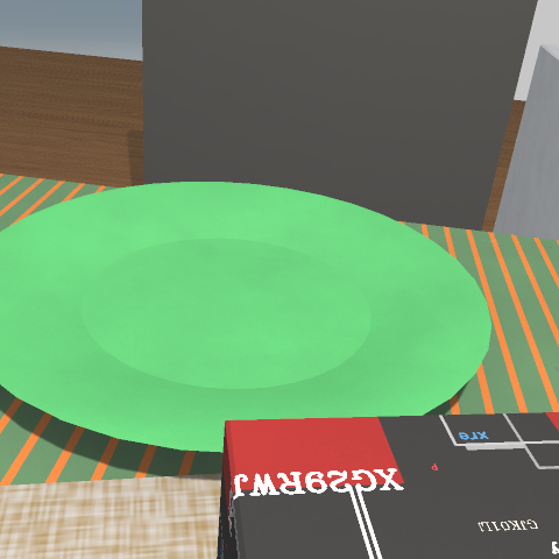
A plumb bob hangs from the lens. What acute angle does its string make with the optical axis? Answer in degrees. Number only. 61
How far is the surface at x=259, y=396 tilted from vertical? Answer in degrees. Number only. 69
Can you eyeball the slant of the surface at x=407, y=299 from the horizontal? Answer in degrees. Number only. 19
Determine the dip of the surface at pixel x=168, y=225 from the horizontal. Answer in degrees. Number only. 21
